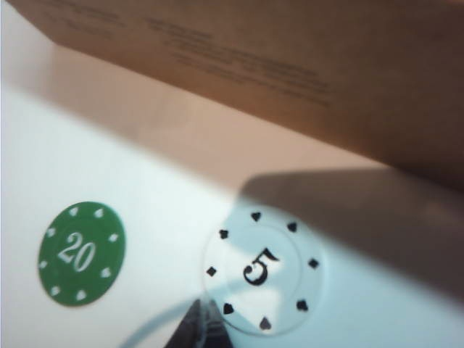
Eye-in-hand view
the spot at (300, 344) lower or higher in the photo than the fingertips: lower
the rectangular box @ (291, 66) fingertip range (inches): 3
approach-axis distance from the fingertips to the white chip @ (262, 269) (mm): 11
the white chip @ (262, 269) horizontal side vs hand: right
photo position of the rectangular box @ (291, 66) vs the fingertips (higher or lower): higher
